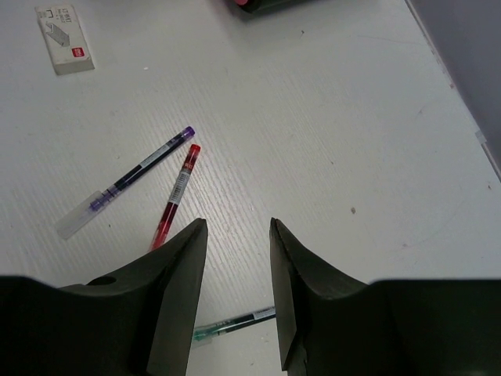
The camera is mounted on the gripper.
quick check: the eraser left or right of the tool tip
Answer in a sentence. The answer is left.
Along the tool's pointing axis, how far past the tip is the eraser? Tell me briefly. About 0.195 m along the axis.
What is the lateral distance, with direction, from the gripper tips to the red pen? Tell me briefly. Just about 0.061 m left.
